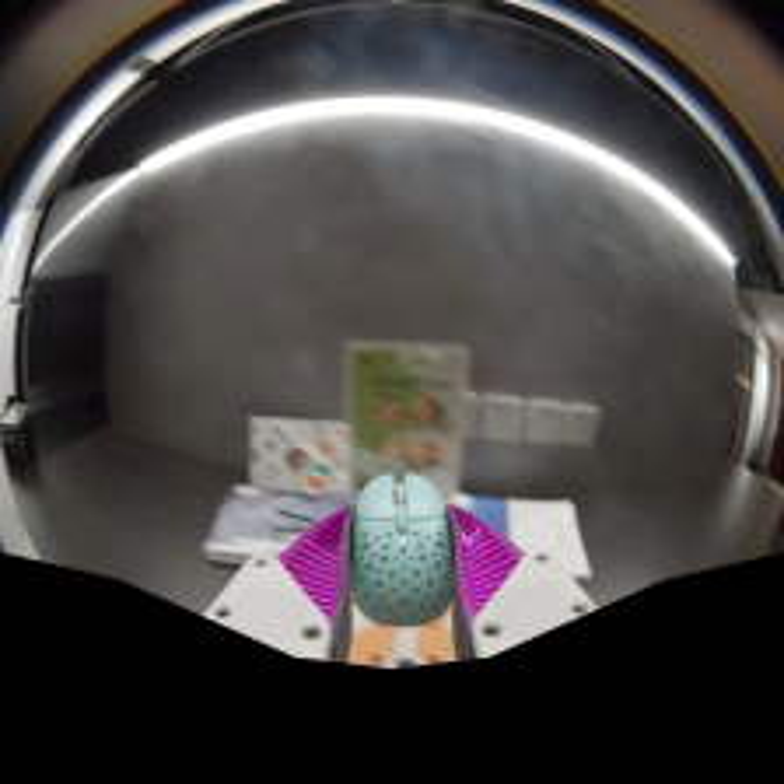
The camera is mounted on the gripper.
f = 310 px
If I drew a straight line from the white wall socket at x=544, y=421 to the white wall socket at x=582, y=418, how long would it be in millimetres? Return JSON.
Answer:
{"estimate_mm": 103}
